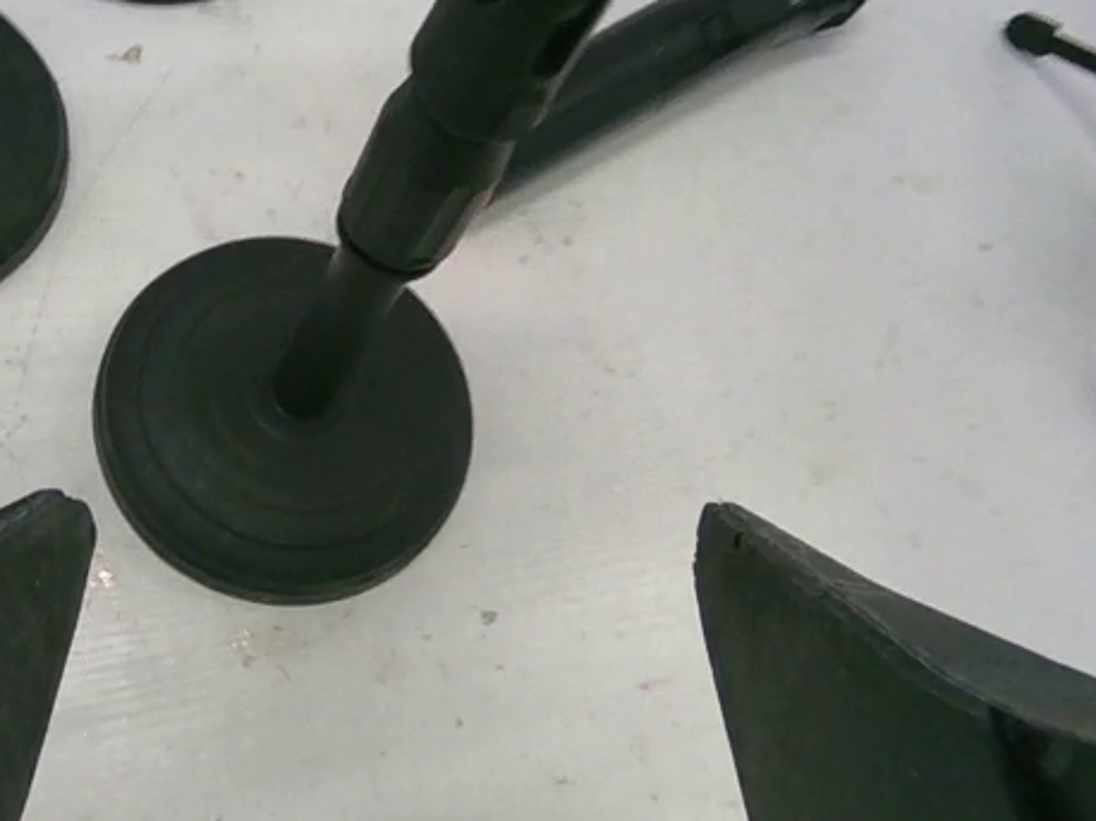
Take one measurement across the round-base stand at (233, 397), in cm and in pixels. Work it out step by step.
True span: about 10.7 cm
Endpoints: (116, 332), (446, 516)
Span in pixels = sqrt((446 - 116)^2 + (516 - 332)^2) = 378 px
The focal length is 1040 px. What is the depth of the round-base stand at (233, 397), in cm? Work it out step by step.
Depth = focal length * true span / span in pixels = 1040 * 10.7 / 378 = 29.4 cm
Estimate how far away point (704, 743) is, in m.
0.312
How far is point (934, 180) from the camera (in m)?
0.437
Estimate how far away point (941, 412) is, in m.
0.391
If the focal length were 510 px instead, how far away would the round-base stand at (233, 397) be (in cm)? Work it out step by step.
Depth = focal length * true span / span in pixels = 510 * 10.7 / 378 = 14.4 cm
